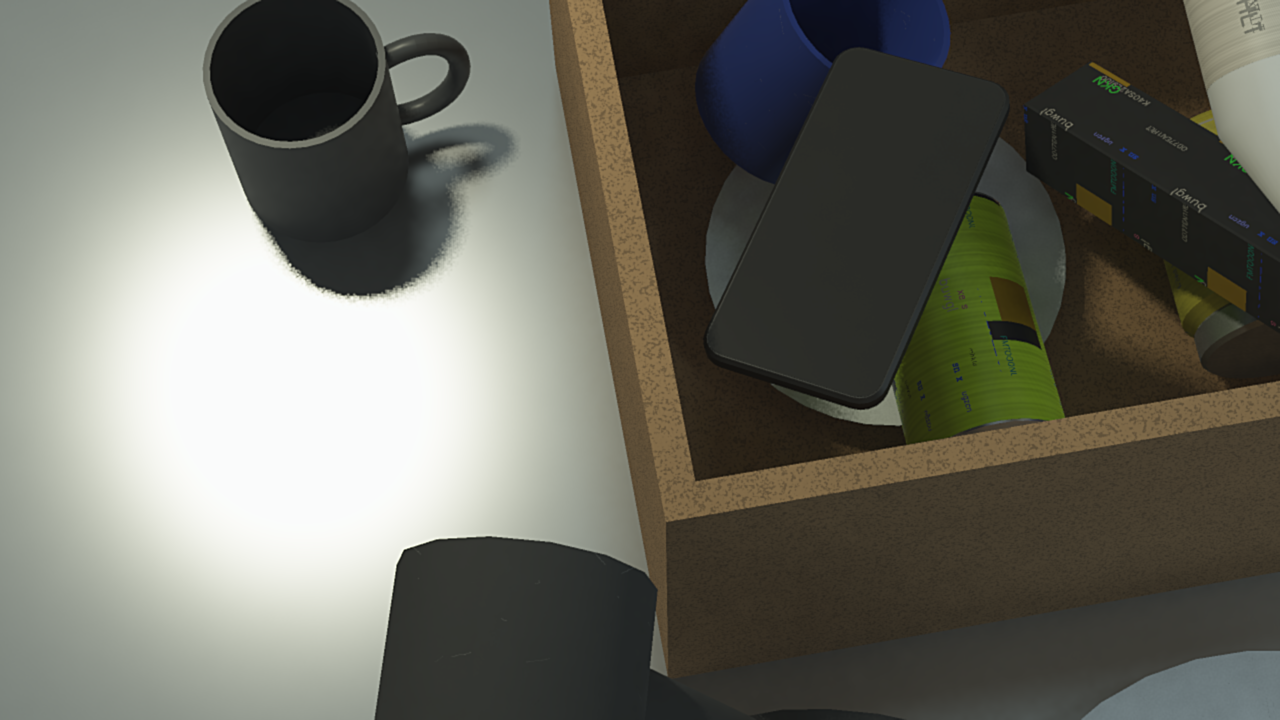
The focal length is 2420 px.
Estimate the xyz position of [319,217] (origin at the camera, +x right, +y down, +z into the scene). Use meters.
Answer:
(-0.144, -0.064, 1.088)

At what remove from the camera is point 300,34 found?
1.085 metres

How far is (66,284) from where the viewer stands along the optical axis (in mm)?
1107

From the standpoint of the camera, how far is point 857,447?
107.0 centimetres

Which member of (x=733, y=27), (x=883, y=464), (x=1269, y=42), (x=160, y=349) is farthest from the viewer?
(x=160, y=349)

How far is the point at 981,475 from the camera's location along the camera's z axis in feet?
2.772

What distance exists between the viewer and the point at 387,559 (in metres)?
1.057

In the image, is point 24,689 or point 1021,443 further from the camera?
point 24,689

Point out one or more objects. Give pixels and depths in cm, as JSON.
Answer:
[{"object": "mug", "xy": [310, 95], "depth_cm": 113.7}]

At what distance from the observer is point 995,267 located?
101.8 centimetres

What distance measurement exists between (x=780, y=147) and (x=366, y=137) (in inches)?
7.06

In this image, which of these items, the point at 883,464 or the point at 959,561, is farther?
the point at 959,561

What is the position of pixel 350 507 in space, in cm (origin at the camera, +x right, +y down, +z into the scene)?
(-12.7, 6.5, 106.6)

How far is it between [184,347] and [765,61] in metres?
0.301

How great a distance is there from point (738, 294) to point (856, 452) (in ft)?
0.579

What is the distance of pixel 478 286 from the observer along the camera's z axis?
1104mm

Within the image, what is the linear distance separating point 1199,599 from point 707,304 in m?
0.252

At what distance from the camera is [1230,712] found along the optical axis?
1.011 metres
